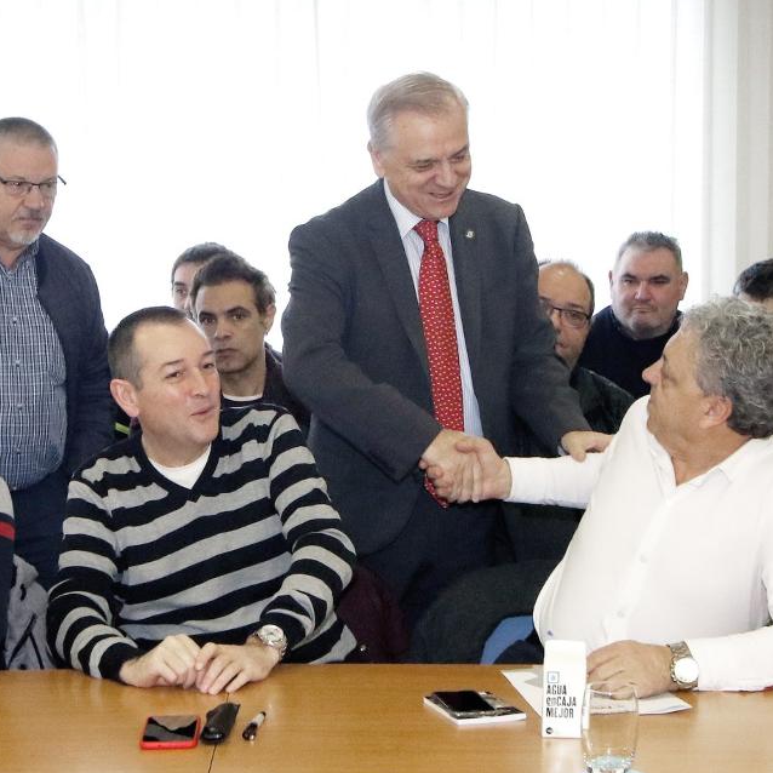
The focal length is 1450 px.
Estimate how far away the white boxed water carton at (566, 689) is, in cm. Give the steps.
Edges: (566, 640), (561, 738)
Real size across the line of sight ≈ 14.7 cm
Size in pixels = √((566 - 561)² + (738 - 640)²) = 98 px
Depth = focal length × real size / size in pixels = 1450 × 14.7 / 98 = 217.5 cm
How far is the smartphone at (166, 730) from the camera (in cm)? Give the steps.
Edges: (141, 733), (200, 733)
Real size across the line of sight ≈ 8.6 cm
Size in pixels = 200 - 141 = 59 px
Depth = focal length × real size / size in pixels = 1450 × 8.6 / 59 = 211.4 cm
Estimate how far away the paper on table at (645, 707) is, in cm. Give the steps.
Edges: (520, 696), (685, 700)
Real size across the line of sight ≈ 26.8 cm
Size in pixels = √((685 - 520)² + (700 - 696)²) = 165 px
Depth = focal length × real size / size in pixels = 1450 × 26.8 / 165 = 235.5 cm
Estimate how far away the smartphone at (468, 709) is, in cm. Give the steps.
Edges: (423, 700), (526, 716)
Real size across the line of sight ≈ 16.2 cm
Size in pixels = √((526 - 423)² + (716 - 700)²) = 104 px
Depth = focal length × real size / size in pixels = 1450 × 16.2 / 104 = 225.9 cm
